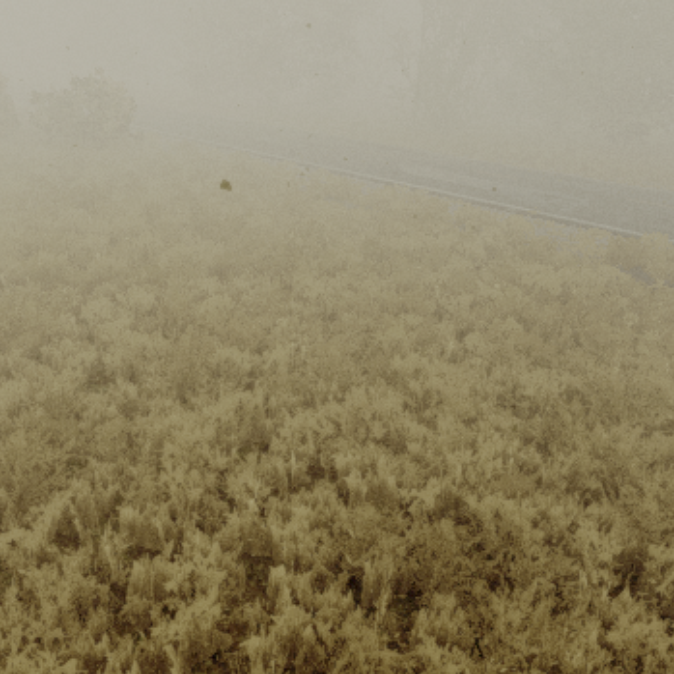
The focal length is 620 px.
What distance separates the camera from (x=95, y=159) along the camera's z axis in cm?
1799

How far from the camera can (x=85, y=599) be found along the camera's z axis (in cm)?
463

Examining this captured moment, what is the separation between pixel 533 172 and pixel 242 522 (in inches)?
781

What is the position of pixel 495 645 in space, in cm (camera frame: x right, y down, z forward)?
(101, 193, 449)

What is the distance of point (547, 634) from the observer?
4480 millimetres

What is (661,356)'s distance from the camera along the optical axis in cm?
859

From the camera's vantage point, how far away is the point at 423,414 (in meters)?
7.05

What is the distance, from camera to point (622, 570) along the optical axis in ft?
18.5

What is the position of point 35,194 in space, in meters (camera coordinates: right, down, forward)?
(-7.04, -3.36, 13.74)

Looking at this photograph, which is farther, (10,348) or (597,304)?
(597,304)

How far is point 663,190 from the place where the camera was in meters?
21.8

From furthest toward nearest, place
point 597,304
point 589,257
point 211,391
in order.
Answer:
1. point 589,257
2. point 597,304
3. point 211,391

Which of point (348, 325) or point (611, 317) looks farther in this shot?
point (611, 317)

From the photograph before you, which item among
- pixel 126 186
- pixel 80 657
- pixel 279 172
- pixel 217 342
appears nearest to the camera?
pixel 80 657

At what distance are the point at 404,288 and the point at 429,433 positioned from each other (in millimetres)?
4278

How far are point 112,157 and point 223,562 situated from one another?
17394 millimetres

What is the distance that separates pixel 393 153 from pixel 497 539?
20.6 metres

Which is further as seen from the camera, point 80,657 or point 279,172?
point 279,172

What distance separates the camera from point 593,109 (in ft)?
102
